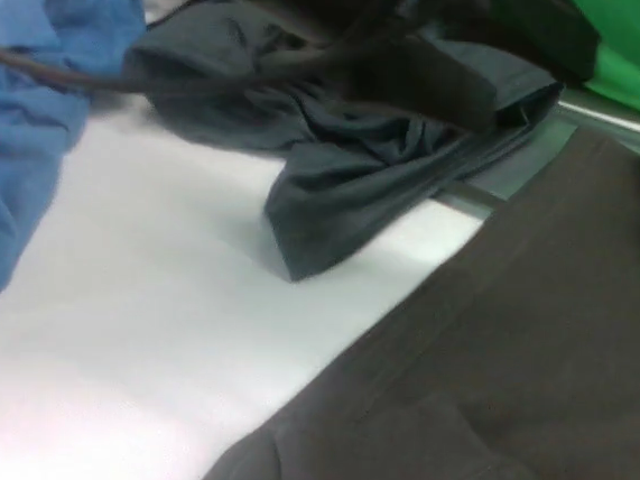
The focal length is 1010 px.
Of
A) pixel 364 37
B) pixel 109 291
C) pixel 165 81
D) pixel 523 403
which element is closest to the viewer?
pixel 364 37

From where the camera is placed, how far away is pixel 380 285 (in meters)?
0.541

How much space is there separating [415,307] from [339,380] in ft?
0.194

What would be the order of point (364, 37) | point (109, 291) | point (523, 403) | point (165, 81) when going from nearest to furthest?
point (364, 37) → point (523, 403) → point (109, 291) → point (165, 81)

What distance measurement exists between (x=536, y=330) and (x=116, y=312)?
22.3 cm

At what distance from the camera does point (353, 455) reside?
45.4 cm

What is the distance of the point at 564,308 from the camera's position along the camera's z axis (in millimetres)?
502

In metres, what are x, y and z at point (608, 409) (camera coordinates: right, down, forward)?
(0.131, 0.077, 0.449)

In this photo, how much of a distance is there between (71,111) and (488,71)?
25.8cm

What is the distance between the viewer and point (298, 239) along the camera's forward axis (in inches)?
22.13

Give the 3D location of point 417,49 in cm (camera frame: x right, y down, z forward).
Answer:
(3.7, -7.2, 38.9)

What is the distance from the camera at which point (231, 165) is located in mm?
643

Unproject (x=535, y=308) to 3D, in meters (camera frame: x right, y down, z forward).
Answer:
(0.108, 0.035, 0.506)

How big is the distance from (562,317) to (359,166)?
160 millimetres

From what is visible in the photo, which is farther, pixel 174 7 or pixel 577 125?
pixel 174 7

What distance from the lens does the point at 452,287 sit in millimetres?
528

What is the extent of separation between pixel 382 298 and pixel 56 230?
20.6 centimetres

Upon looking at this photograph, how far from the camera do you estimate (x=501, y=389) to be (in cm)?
47.1

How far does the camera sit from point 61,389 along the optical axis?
1.714 feet

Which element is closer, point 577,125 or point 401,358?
point 401,358

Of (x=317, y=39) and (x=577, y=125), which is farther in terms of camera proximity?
(x=577, y=125)

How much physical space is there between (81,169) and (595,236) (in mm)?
322

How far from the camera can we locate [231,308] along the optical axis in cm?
54.6
